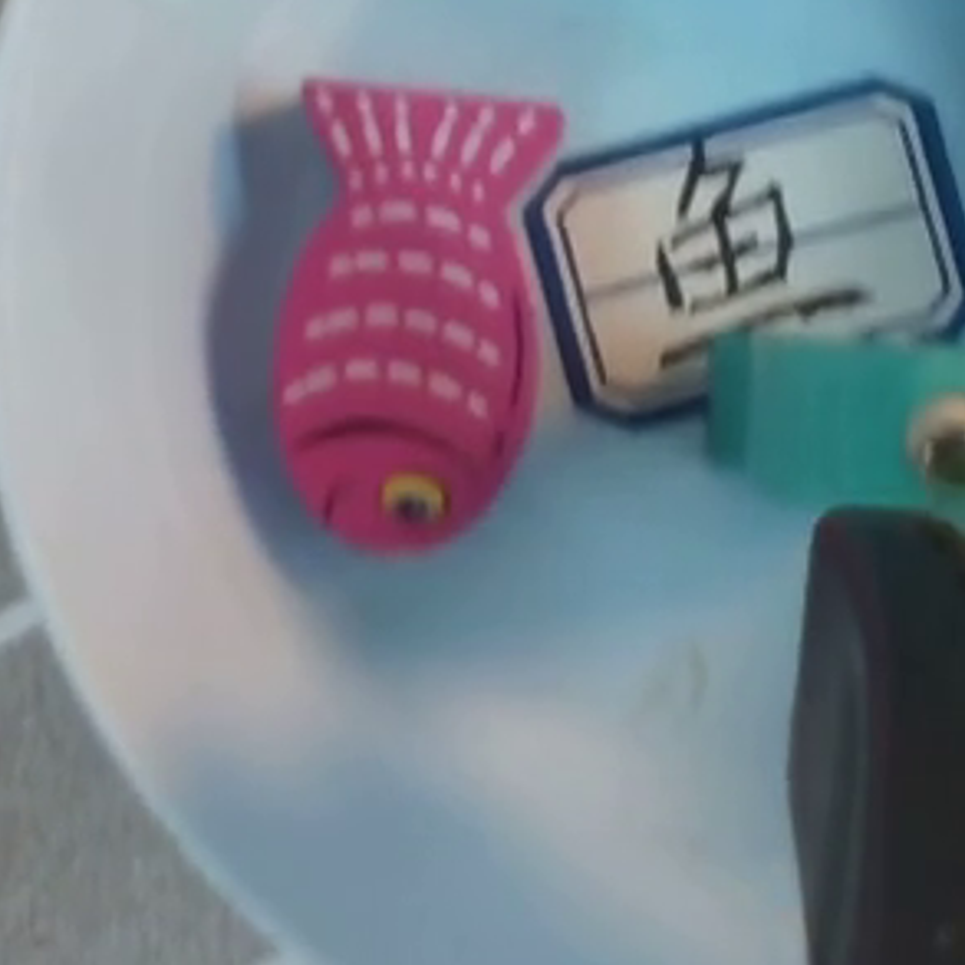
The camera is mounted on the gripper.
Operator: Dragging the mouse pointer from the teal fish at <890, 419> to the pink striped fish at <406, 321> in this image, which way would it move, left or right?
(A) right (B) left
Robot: (B)
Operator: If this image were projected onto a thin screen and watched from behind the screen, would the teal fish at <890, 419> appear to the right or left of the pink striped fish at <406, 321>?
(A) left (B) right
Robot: (A)
